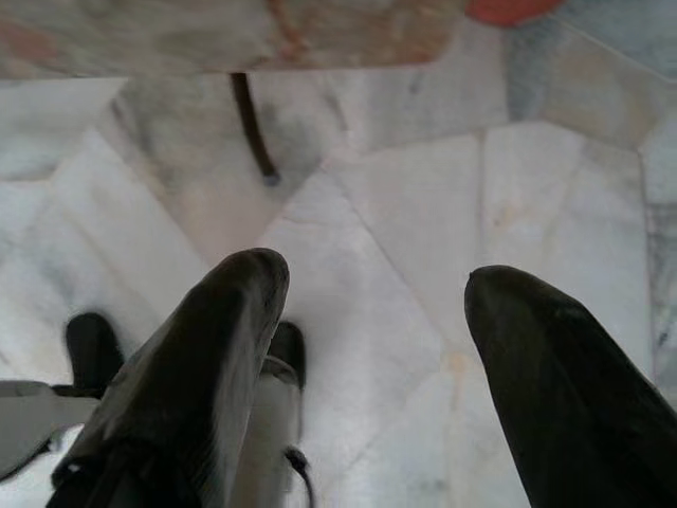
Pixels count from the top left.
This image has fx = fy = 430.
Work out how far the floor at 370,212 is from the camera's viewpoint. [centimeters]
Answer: 63.6 cm
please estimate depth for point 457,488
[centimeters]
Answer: 62.9 cm
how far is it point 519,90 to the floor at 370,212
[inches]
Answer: 11.3 in
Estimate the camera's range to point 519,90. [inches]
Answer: 24.9 in
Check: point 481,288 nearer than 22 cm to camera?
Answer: yes
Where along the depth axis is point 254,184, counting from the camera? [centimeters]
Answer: 63.9 cm
